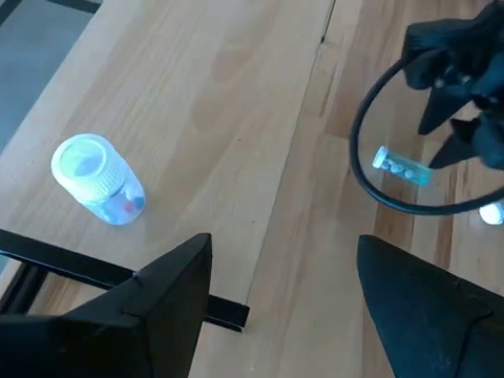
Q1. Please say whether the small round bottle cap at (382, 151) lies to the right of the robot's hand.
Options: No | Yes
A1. Yes

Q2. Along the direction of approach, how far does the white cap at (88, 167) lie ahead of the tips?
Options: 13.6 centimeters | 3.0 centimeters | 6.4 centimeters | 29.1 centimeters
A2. 6.4 centimeters

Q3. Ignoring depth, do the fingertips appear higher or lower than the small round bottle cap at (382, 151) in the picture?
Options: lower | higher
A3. lower

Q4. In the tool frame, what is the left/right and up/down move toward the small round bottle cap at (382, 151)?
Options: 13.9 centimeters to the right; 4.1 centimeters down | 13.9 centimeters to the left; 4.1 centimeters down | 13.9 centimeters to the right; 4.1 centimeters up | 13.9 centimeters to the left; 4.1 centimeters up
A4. 13.9 centimeters to the right; 4.1 centimeters down

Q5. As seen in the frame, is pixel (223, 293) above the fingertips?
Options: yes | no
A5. no

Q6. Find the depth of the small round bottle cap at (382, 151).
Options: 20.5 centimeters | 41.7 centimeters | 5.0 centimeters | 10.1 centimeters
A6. 41.7 centimeters

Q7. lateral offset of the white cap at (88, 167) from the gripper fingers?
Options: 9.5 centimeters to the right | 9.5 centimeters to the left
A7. 9.5 centimeters to the left

